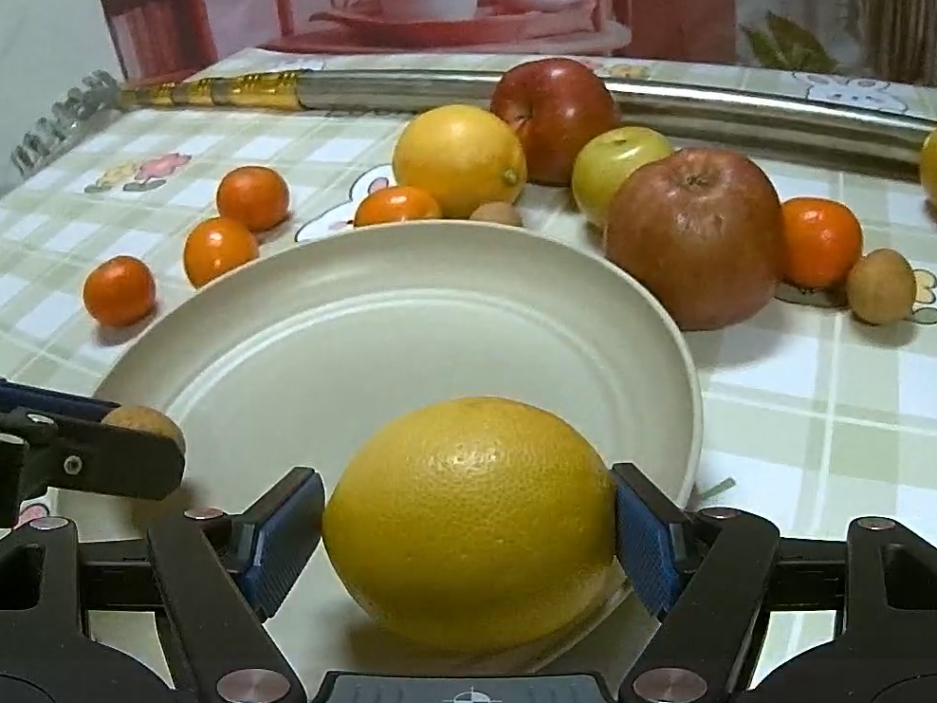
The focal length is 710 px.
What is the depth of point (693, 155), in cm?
23.6
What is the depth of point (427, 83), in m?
0.435
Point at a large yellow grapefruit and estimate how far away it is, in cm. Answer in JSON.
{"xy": [469, 522], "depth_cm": 11.5}
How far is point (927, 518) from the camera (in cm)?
16.6
